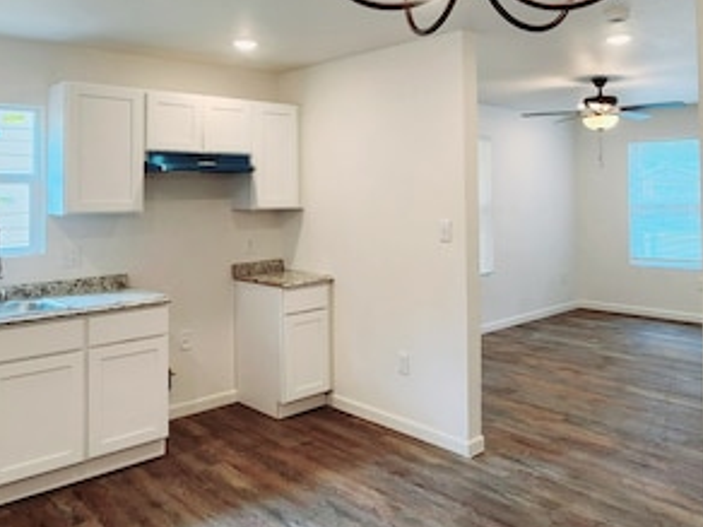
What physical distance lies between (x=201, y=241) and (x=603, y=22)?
120 inches

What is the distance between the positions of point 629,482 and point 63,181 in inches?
140

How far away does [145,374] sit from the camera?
3.83 metres

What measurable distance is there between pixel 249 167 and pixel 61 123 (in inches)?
47.1

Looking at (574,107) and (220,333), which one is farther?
(574,107)

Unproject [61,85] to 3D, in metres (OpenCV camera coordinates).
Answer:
(-1.68, -1.07, 3.70)

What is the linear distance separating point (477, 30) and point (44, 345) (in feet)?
9.53

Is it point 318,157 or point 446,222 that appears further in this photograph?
point 318,157

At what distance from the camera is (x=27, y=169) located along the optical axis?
3.95 meters

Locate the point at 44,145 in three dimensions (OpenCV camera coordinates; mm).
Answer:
(-1870, -758, 3957)

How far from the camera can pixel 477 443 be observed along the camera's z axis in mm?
3834

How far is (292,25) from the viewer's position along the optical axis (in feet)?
11.1

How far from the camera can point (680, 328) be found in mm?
6813

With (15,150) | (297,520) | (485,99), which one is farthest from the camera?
(485,99)

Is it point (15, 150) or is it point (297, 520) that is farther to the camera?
point (15, 150)

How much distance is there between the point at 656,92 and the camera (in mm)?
5827

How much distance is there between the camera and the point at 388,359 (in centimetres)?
424

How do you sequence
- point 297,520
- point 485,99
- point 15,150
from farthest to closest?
point 485,99
point 15,150
point 297,520

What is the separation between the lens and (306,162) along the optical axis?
4721 millimetres

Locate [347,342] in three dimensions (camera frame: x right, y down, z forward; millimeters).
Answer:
(-4, 515, 4533)

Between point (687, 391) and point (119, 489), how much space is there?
3961 mm

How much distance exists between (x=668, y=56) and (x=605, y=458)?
9.05ft

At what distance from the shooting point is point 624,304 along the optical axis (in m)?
7.65
